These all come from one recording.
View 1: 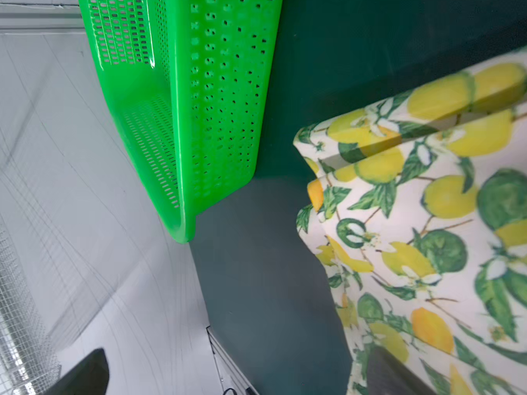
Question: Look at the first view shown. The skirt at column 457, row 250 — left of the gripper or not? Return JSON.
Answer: {"value": false}

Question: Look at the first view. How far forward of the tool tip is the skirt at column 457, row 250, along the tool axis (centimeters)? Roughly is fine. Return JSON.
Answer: {"value_cm": 4}

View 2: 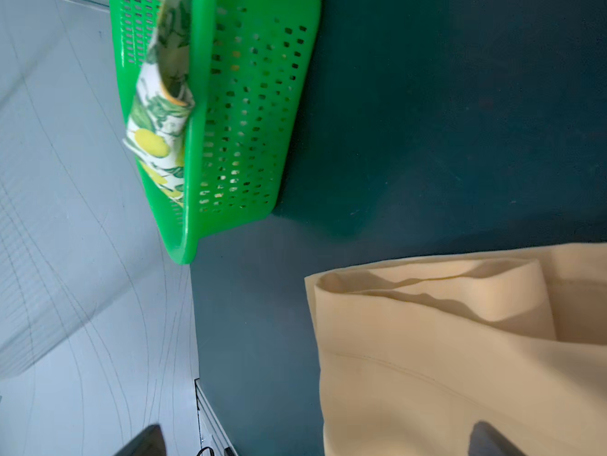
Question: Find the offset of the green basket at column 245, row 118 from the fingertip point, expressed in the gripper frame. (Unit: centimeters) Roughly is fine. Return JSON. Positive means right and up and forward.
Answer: {"right_cm": -5, "up_cm": 8, "forward_cm": 18}

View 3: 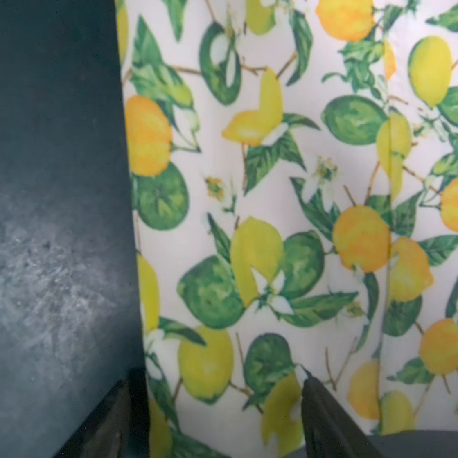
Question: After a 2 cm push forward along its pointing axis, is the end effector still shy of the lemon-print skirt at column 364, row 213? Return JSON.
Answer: {"value": true}

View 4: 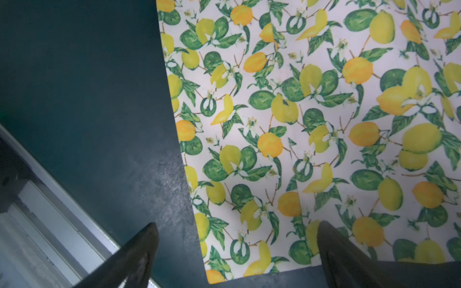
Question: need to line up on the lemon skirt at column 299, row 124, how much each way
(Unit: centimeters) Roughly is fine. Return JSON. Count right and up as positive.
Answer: {"right_cm": 6, "up_cm": 3}

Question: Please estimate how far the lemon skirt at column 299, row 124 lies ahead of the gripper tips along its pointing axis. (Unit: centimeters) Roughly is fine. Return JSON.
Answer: {"value_cm": 8}

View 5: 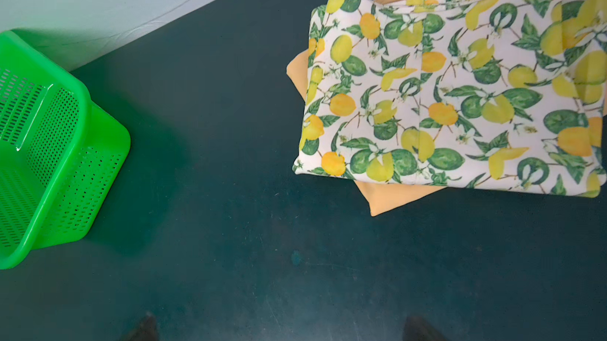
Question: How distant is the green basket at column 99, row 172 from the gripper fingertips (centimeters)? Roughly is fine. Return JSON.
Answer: {"value_cm": 40}

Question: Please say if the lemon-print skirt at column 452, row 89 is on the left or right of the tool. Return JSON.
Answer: {"value": "right"}

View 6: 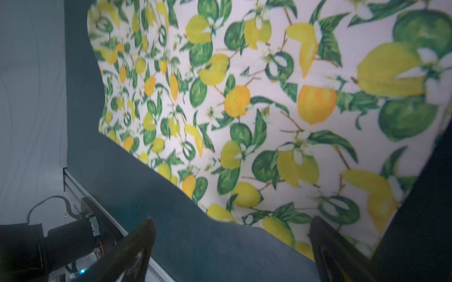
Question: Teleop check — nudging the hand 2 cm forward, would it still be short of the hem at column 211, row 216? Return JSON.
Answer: {"value": true}

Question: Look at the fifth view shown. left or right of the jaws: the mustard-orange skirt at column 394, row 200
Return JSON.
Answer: {"value": "right"}

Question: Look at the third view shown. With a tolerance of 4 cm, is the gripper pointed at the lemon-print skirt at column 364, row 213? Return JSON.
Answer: {"value": false}

